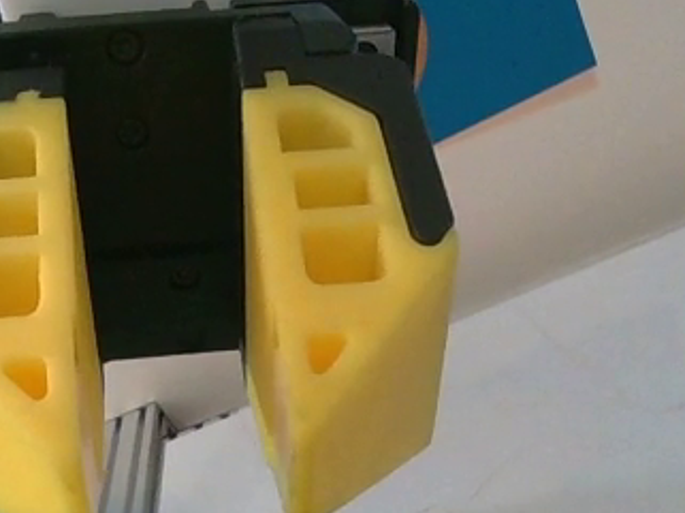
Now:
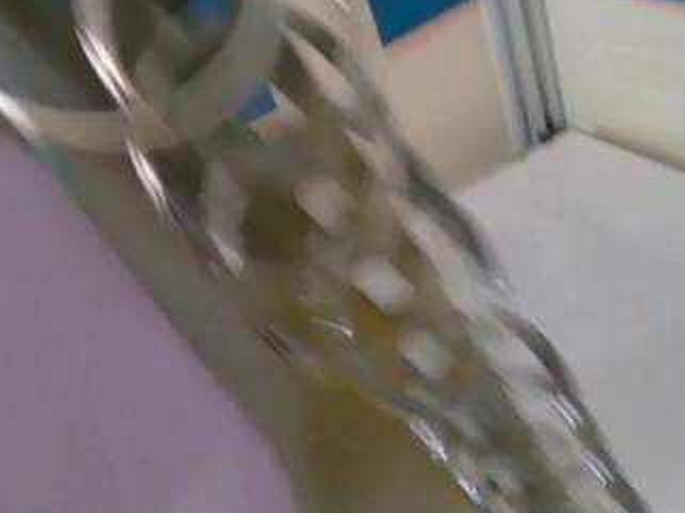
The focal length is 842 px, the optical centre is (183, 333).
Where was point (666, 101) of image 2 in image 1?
out of view
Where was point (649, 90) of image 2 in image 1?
out of view
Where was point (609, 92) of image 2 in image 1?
out of view
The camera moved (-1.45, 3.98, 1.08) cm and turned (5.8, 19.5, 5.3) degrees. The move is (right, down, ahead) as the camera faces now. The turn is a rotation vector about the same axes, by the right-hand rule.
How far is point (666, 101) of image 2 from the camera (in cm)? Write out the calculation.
In image 1: out of view, so can't triangulate
Estimated depth: about 65.4 cm
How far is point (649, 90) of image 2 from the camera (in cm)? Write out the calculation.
In image 1: out of view, so can't triangulate
Estimated depth: about 66.9 cm
